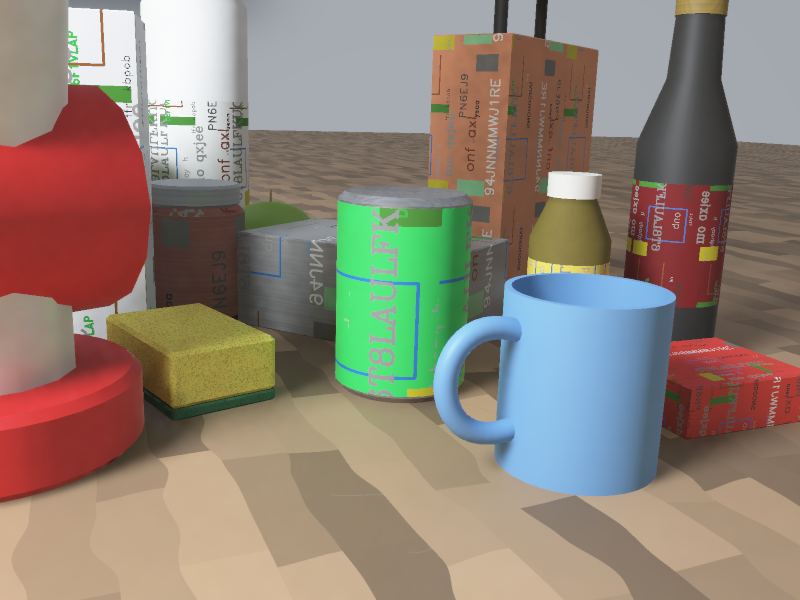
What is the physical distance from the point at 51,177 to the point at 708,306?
0.382 m

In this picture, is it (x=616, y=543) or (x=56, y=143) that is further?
(x=56, y=143)

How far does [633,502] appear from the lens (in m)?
0.333

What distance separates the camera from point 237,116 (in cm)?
69.1

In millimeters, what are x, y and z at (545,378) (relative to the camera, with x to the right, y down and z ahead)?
(60, 32, 333)

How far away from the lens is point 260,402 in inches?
16.96

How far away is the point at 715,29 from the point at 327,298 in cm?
29.0

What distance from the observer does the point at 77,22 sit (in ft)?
1.457

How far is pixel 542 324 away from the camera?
0.330 m

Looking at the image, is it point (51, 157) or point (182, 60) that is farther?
point (182, 60)

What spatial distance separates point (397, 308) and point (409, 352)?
25 mm

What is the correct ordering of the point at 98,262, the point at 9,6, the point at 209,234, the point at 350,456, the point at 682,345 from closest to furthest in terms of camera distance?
1. the point at 9,6
2. the point at 98,262
3. the point at 350,456
4. the point at 682,345
5. the point at 209,234

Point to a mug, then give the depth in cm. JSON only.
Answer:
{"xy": [570, 381], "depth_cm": 32.8}

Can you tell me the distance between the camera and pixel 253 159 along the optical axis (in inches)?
91.12

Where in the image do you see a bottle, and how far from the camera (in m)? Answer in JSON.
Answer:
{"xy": [686, 175], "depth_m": 0.484}

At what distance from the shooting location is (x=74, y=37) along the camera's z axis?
44.5 centimetres

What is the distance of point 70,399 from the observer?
0.329m

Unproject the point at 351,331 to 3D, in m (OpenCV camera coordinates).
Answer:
(-0.026, 0.017, 0.435)

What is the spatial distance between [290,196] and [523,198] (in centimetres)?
84.1
